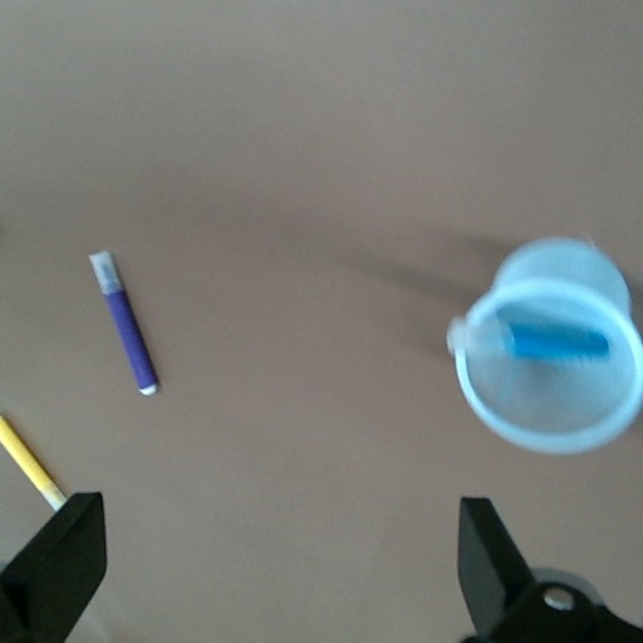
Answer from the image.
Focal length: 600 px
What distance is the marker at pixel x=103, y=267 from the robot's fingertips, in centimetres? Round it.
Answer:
40
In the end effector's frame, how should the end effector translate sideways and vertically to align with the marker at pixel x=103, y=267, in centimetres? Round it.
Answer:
left 18 / up 4
